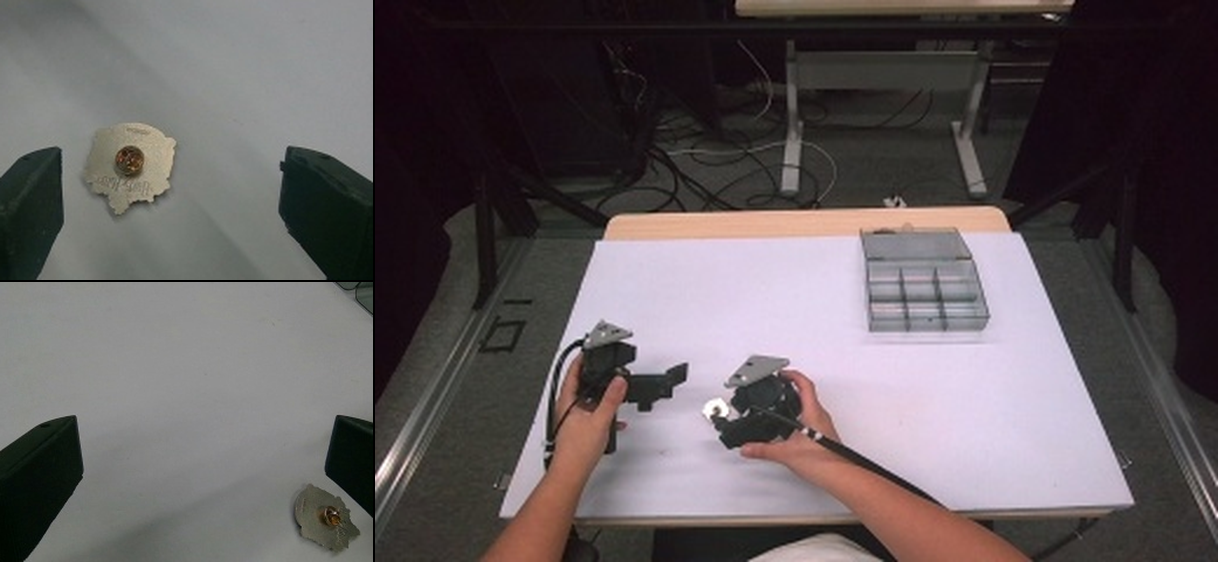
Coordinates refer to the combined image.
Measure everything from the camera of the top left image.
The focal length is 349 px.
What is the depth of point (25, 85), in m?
0.163
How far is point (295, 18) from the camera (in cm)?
18.4
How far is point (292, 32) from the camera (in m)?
0.178
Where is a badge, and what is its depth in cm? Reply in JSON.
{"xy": [128, 167], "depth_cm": 13.5}
